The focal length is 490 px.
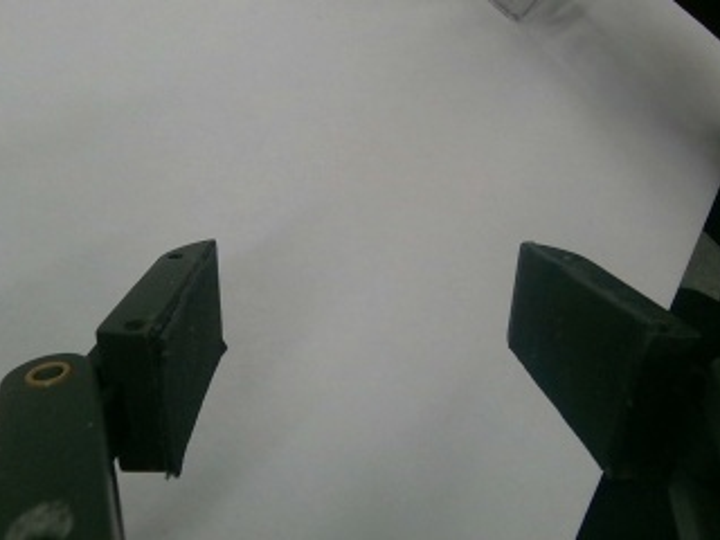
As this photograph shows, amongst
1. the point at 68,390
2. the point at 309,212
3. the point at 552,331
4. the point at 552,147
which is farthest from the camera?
the point at 552,147

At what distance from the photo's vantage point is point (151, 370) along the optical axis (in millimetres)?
68

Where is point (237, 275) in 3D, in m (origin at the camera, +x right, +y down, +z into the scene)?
(-0.043, 0.002, 0.167)

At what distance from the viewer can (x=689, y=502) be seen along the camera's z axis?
0.233 feet

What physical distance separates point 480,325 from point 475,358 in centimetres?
1.6

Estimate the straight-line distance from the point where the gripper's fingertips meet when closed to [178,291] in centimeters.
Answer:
4.4

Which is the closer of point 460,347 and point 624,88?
point 460,347

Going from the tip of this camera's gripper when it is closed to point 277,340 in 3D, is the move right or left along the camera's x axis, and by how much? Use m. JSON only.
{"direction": "left", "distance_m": 0.028}

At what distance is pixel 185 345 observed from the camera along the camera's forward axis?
0.079 meters

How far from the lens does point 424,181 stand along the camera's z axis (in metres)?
0.228

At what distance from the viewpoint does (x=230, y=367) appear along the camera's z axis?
6.02 inches

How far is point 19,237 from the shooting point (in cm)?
14.1

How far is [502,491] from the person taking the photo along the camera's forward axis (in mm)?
175

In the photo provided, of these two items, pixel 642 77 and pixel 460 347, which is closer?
pixel 460 347

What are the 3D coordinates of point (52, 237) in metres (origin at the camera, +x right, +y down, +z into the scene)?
(-0.097, -0.010, 0.146)

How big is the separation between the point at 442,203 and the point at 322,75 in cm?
8.3

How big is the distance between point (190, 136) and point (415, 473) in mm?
148

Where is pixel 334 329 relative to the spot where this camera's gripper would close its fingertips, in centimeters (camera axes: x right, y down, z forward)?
(-1.0, 1.9, 6.3)

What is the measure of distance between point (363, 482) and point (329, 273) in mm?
73

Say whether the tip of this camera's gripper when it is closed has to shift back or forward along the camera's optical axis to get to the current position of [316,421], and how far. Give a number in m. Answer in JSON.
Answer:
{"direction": "forward", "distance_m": 0.045}

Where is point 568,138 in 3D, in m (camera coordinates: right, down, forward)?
(0.121, -0.077, 0.295)

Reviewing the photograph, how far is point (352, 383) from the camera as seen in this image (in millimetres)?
169

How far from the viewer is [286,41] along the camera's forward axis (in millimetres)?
232

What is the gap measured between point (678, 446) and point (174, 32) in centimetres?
22.2

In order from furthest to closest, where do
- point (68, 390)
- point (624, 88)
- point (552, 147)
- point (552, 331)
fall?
point (624, 88)
point (552, 147)
point (552, 331)
point (68, 390)
